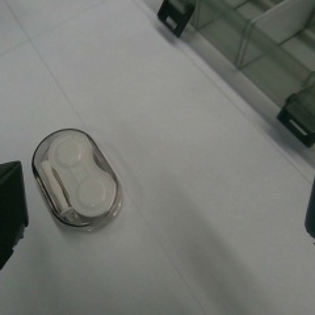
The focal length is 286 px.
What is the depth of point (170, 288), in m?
0.152
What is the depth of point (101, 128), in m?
0.196
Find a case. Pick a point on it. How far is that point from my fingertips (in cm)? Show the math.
Where the fingertips would meet: at (161, 179), depth ≈ 11.2 cm
Case: at (76, 179), depth ≈ 16.4 cm
Ahead = object depth - fingertip depth = 16.4 - 11.2 = 5.2 cm
Right of the fingertips ≈ -4.4 cm
Down from the fingertips ≈ 0.4 cm
Distance = √(ahead² + right² + down²) = √(5.2² + (-4.4)² + 0.4²) = 6.8 cm
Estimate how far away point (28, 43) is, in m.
0.236
